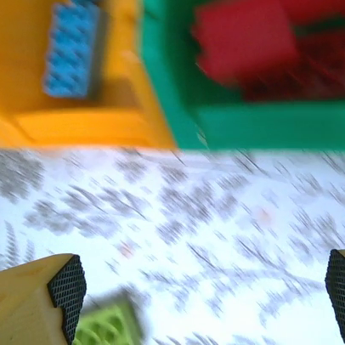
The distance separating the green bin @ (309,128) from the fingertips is 9 cm.
